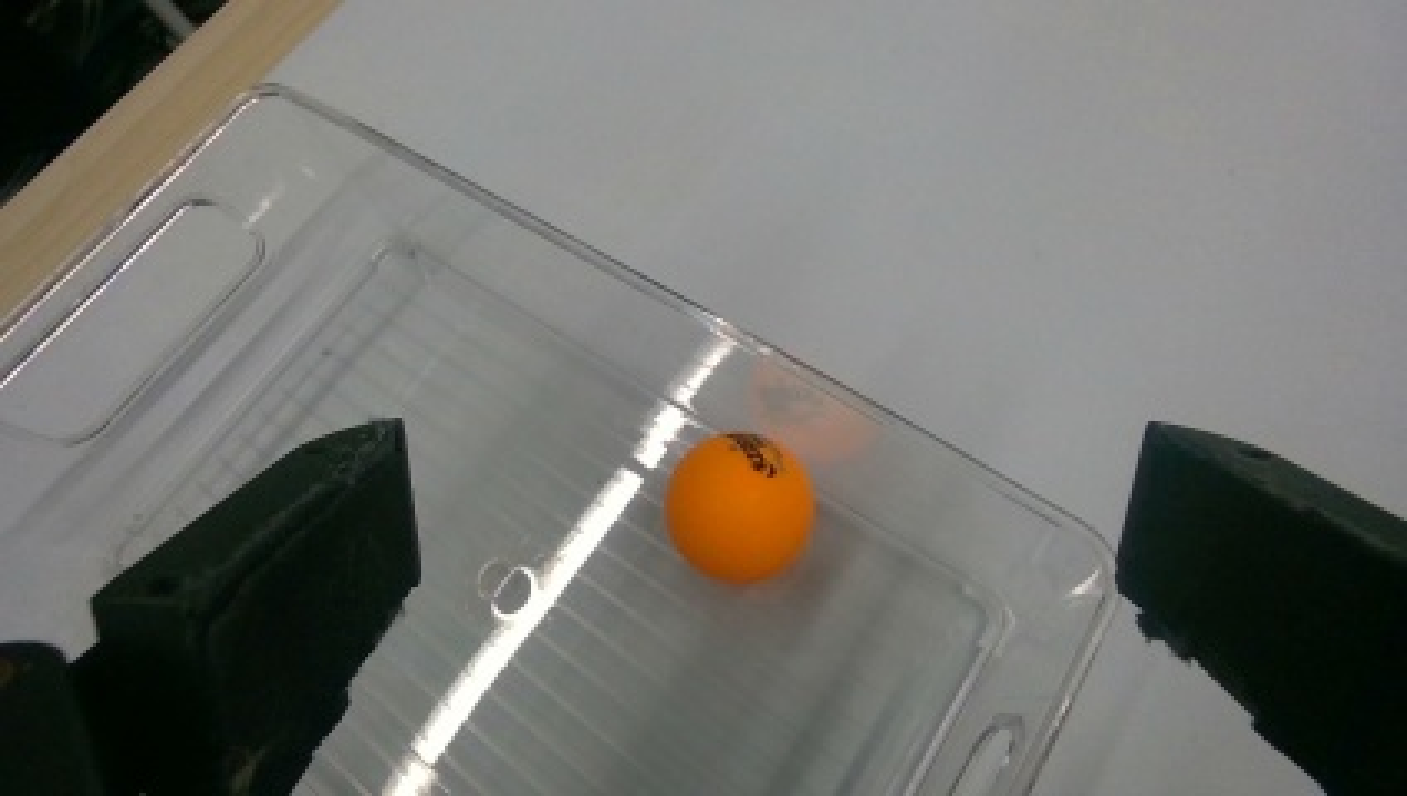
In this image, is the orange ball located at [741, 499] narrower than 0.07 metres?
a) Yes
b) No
a) Yes
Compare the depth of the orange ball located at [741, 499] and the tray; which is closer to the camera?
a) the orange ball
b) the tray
a) the orange ball
